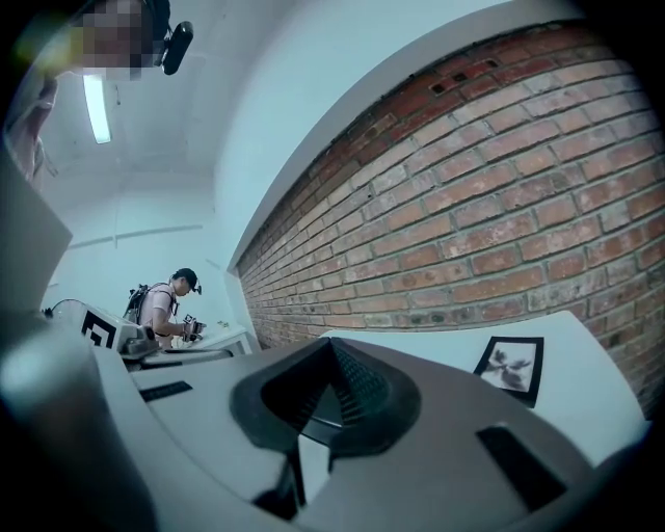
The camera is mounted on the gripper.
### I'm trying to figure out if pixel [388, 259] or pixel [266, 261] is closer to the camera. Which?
pixel [388, 259]

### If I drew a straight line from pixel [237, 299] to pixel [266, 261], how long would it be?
~113 cm

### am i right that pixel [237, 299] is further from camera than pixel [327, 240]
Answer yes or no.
yes

